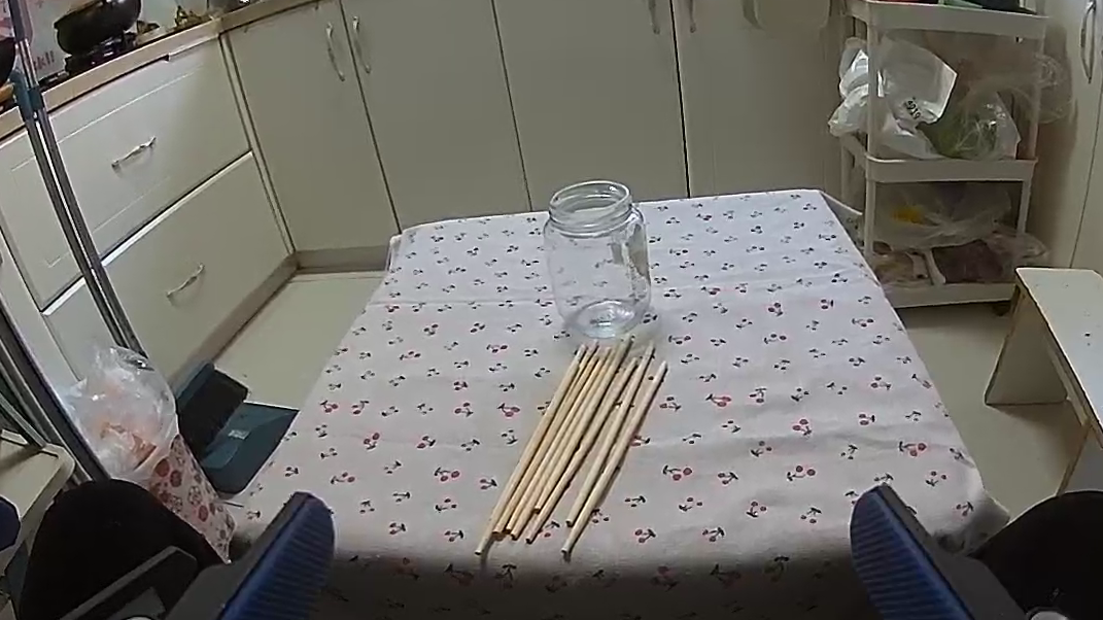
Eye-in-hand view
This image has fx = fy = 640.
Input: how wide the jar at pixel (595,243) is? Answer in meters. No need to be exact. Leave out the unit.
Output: 0.08
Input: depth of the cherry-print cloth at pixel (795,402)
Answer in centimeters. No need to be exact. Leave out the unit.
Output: 44
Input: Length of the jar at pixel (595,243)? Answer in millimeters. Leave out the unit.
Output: 133
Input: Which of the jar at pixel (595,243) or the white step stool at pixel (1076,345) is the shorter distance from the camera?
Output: jar
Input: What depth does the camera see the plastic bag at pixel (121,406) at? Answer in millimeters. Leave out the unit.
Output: 736
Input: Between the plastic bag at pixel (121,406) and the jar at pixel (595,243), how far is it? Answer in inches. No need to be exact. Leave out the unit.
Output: 30
